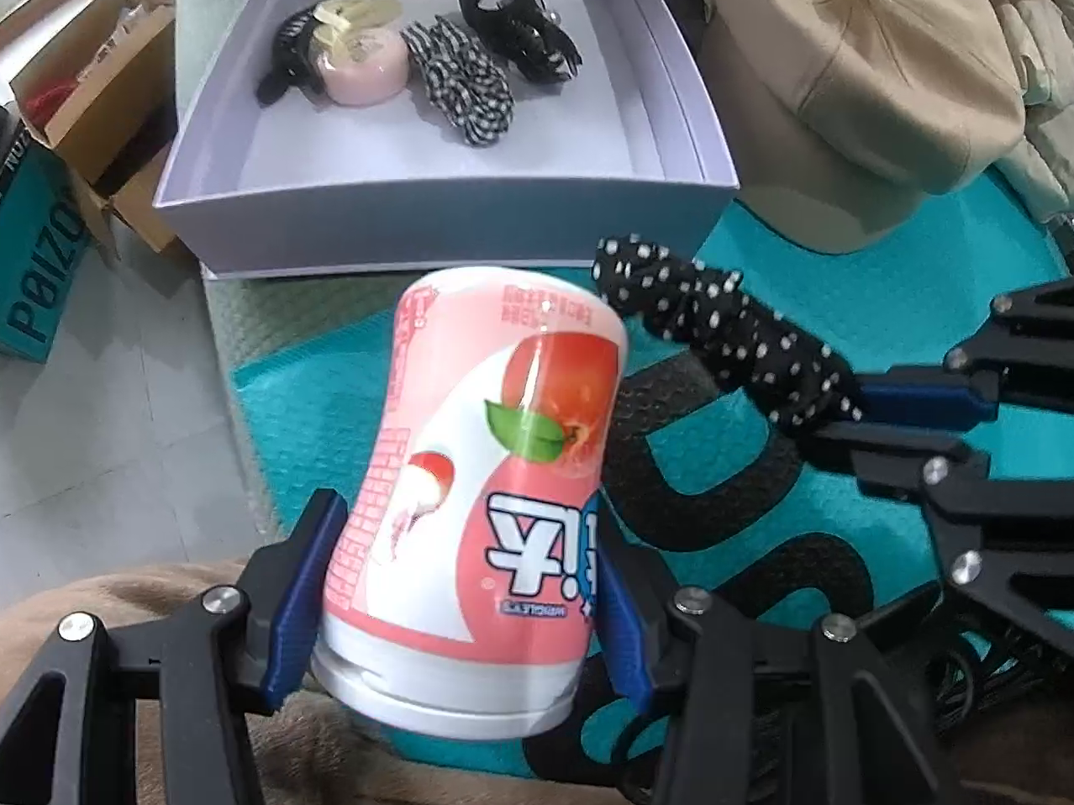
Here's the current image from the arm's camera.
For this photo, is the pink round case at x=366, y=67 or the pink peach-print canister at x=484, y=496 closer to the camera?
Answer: pink peach-print canister
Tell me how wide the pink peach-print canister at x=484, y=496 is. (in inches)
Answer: 1.7
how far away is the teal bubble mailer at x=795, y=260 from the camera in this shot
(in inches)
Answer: 8.4
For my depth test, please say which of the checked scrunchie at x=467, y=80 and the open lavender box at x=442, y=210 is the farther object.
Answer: checked scrunchie
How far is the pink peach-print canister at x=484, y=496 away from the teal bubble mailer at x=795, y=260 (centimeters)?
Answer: 22.0
